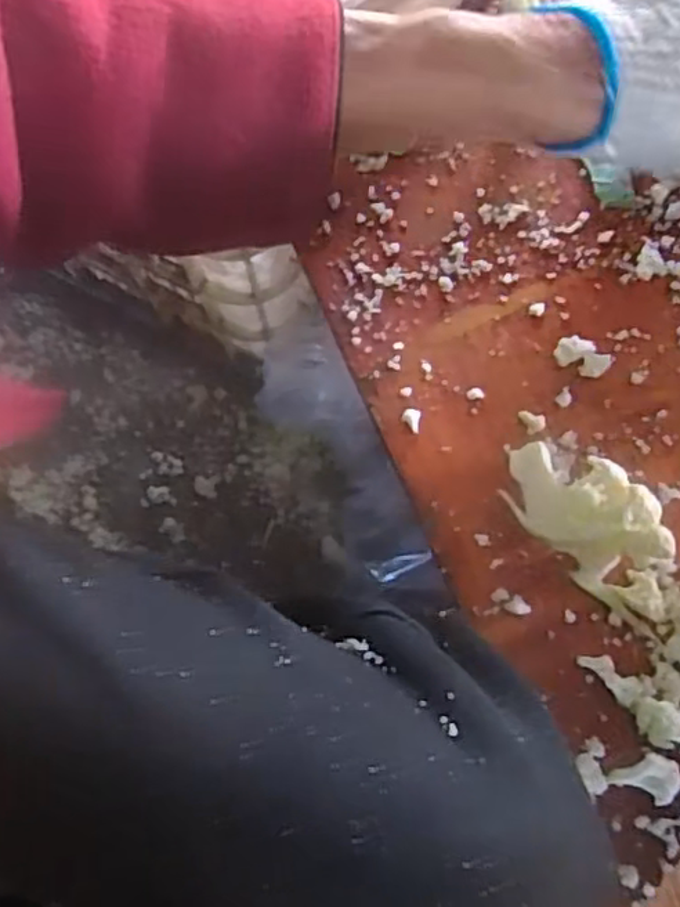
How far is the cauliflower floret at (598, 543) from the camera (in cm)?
29.8
